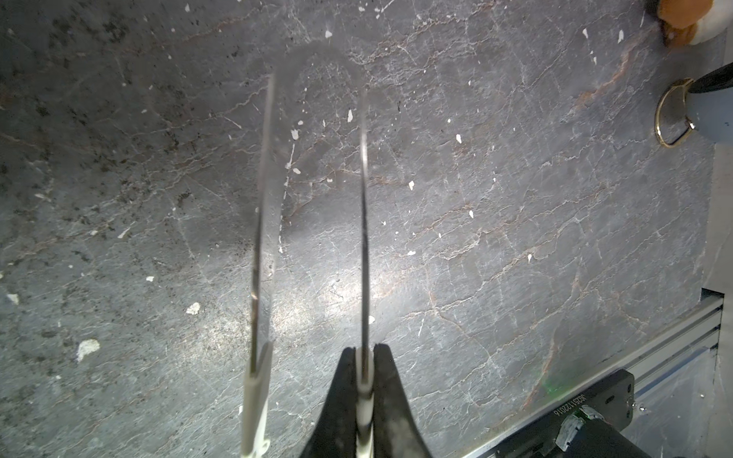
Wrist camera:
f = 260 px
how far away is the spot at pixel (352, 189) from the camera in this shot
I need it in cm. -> 17.0 cm
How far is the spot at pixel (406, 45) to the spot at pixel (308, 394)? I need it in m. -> 0.232 m
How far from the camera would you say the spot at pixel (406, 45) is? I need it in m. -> 0.169 m
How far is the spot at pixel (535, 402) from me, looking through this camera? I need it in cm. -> 26.3 cm
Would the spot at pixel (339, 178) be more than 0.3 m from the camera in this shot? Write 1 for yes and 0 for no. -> 0
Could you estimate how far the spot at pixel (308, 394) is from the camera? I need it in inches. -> 7.0 in
